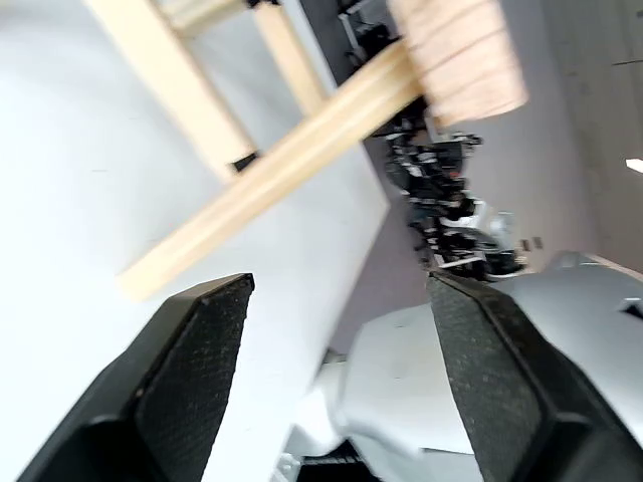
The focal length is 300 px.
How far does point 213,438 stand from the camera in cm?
7.4

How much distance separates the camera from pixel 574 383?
0.054m

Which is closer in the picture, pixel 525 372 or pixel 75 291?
pixel 525 372

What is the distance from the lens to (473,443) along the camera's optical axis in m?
0.072

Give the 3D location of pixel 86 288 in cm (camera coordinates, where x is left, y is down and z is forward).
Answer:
(14.3, 1.6, 17.9)

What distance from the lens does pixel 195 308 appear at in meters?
0.067

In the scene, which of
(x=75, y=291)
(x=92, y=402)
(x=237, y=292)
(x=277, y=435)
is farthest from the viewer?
(x=277, y=435)

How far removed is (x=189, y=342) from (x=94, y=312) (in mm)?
160

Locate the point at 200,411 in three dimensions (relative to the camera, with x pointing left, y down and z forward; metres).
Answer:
(0.029, 0.033, 0.068)

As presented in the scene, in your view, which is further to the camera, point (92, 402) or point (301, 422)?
point (301, 422)

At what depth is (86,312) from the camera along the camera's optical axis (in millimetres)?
176

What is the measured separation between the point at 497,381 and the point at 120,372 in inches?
2.84

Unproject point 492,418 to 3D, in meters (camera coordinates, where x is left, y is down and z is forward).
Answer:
(-0.034, 0.033, 0.064)

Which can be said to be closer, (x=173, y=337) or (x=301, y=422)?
(x=173, y=337)

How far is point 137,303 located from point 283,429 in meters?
0.171

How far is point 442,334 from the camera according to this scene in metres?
0.091

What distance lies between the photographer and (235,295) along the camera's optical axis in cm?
8.7

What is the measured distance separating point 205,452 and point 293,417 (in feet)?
0.819

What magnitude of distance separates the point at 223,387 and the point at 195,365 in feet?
0.059

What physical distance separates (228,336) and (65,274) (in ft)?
0.499

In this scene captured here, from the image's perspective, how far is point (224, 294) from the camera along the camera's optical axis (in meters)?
0.080

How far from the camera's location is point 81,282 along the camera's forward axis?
0.583 feet

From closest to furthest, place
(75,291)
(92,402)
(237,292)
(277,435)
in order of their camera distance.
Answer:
(92,402) < (237,292) < (75,291) < (277,435)
